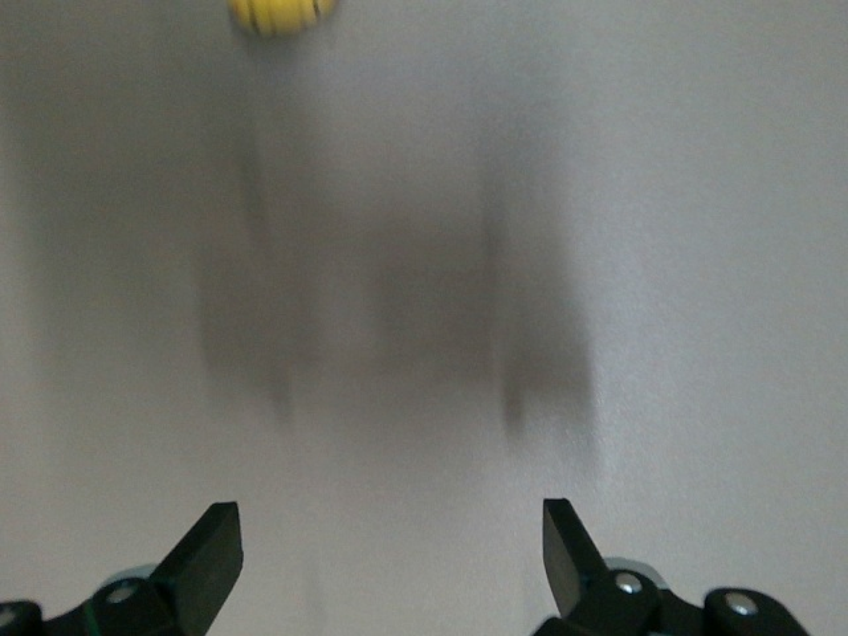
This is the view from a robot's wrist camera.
<question>how far is the small glossy yellow beetle car in front of gripper along the direction its pointing
Report lengths in centimeters. No need to be exact. Leave out the unit.</question>
<answer>4</answer>
<question>The small glossy yellow beetle car — how much sideways and how much up or down to line up in centimeters? No need to be exact. Leave out the unit. Positive means right and down.</question>
<answer>-5, -17</answer>
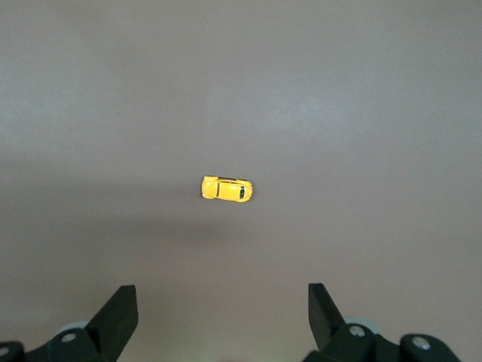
<question>how far is the yellow beetle car in front of gripper along the direction its pointing
Report lengths in centimeters. No need to be exact. Leave out the unit.</question>
<answer>43</answer>
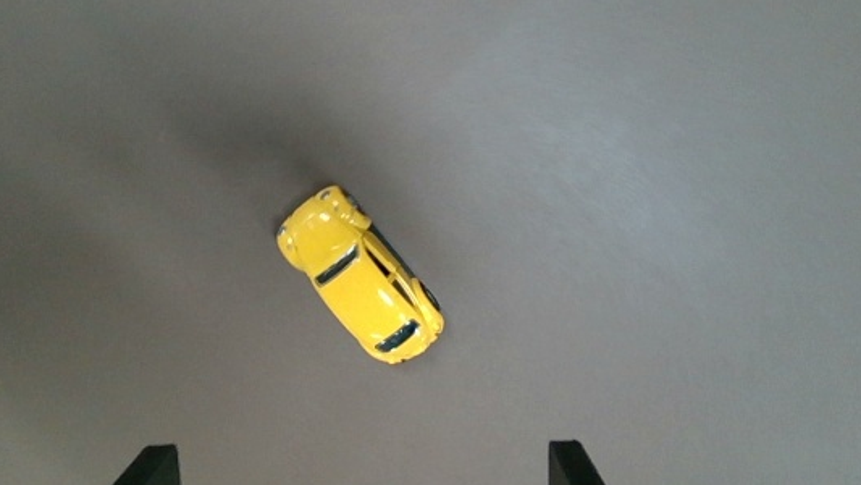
<question>how far is the yellow beetle car in front of gripper along the direction its pointing
Report lengths in centimeters. No need to be exact. Leave out the unit.</question>
<answer>16</answer>
